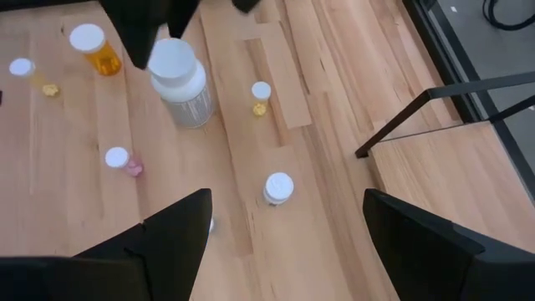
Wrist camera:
the white cap near (x=88, y=38) grasp width (centimetres) = 4.6
larger camera distance the bottle near (x=175, y=67) or the white cap near (x=88, y=38) = white cap
range the bottle near (x=175, y=67) to the white cap near (x=88, y=38) (centimetres) = 17.7
